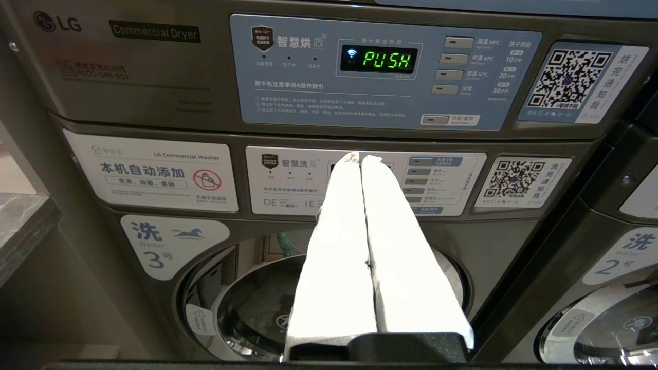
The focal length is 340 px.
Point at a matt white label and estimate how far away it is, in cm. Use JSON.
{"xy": [165, 173], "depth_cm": 40.6}
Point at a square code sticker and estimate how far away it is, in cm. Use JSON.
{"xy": [524, 178], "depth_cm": 43.8}
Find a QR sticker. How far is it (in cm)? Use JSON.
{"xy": [574, 67], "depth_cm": 34.0}
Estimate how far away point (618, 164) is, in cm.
47.6
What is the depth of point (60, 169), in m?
0.44
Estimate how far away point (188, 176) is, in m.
0.41
